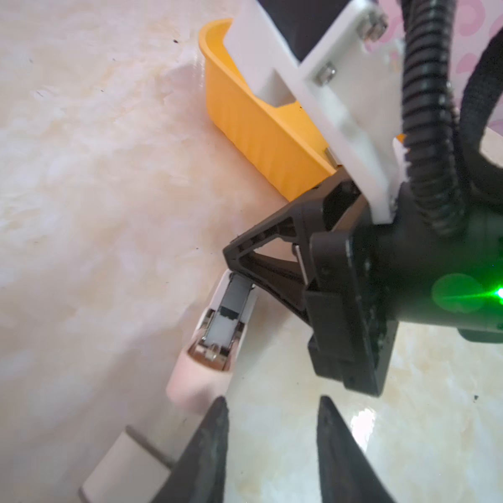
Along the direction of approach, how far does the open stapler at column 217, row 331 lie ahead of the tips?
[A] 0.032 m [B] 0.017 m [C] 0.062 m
C
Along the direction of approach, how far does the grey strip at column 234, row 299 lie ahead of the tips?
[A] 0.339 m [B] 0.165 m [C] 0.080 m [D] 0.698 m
C
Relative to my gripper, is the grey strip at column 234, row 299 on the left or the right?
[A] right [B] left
B
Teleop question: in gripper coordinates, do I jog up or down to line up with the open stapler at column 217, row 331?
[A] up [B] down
B
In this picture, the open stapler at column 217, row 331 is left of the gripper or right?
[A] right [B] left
B
